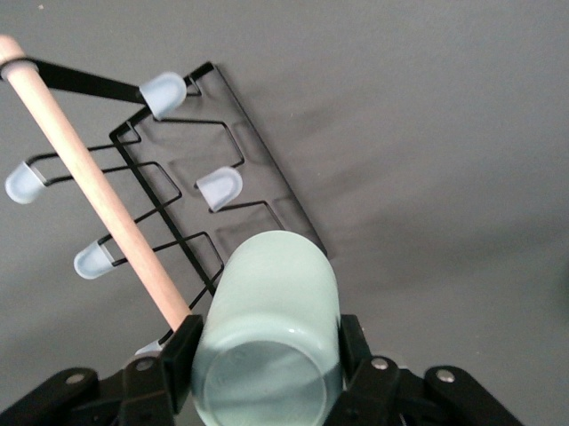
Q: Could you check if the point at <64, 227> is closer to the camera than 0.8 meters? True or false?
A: True.
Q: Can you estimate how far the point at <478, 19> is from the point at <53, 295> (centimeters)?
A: Roughly 53.0 centimeters.
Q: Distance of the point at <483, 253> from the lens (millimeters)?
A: Depth: 350 millimeters.
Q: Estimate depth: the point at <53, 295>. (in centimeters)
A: About 39.8 centimeters.
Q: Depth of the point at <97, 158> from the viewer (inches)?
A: Somewhere near 14.2 inches.
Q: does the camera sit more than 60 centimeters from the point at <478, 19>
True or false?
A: False.
